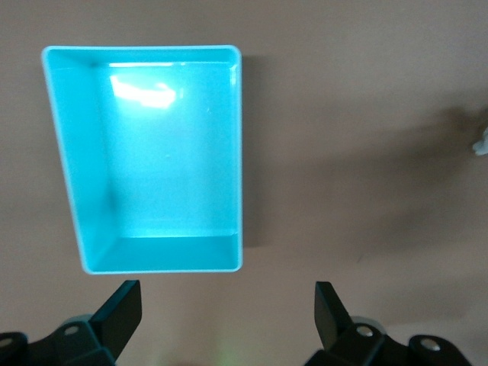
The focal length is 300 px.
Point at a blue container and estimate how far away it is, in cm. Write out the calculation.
Pixel: (148, 116)
Edges: (141, 47), (142, 272)
Size in pixels = sqrt((142 - 141)^2 + (272 - 47)^2) = 225 px
Actual size ≈ 32.7 cm
Depth = focal length * actual size / size in pixels = 300 * 32.7 / 225 = 43.6 cm
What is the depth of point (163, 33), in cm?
44.3
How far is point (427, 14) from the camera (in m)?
0.450
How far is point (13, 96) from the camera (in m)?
0.461
